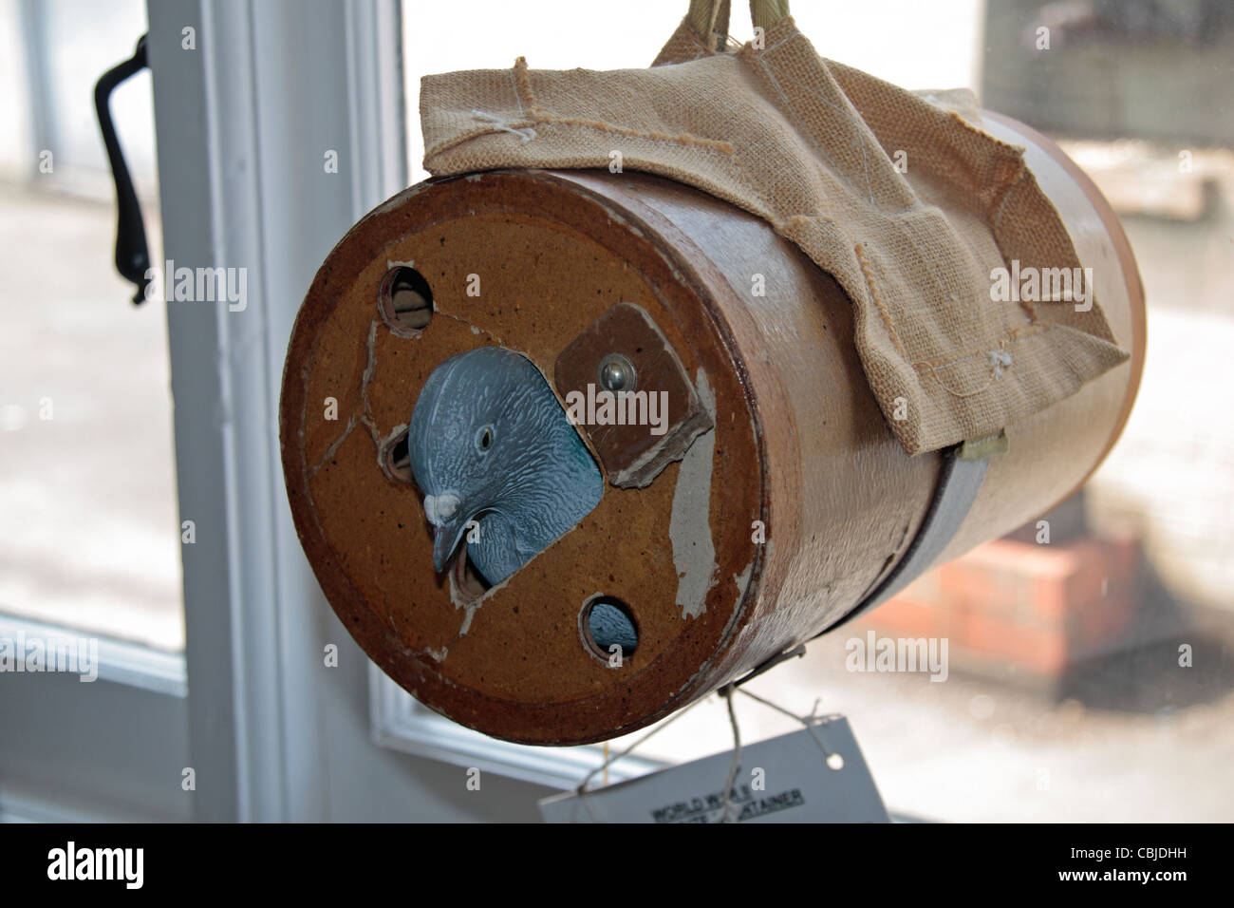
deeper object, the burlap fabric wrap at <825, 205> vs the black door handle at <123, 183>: the black door handle
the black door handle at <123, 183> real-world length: 96 millimeters
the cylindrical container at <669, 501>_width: 131 millimeters
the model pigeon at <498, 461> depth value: 439 millimeters
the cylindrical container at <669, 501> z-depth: 422 millimeters
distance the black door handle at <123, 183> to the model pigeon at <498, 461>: 279 millimeters
